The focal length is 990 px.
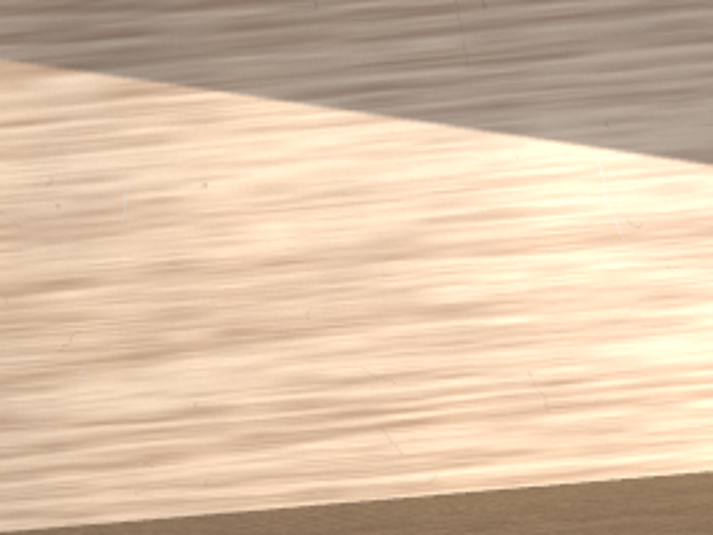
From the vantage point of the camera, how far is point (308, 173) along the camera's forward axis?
300 millimetres

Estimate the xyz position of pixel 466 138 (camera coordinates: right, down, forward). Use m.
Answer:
(0.033, -0.038, 0.295)

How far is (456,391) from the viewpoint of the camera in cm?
33.2

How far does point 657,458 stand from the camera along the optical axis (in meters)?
0.343

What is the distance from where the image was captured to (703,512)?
1252 mm

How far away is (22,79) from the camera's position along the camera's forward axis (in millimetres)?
289

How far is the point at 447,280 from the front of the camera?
315mm

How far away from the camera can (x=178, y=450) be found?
0.343 meters

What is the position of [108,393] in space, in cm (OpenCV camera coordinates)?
(-8.3, 4.3, 33.3)

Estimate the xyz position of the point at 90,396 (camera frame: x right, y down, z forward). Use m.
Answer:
(-0.089, 0.043, 0.334)

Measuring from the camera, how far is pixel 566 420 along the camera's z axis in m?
0.337

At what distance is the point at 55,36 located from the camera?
0.283 m
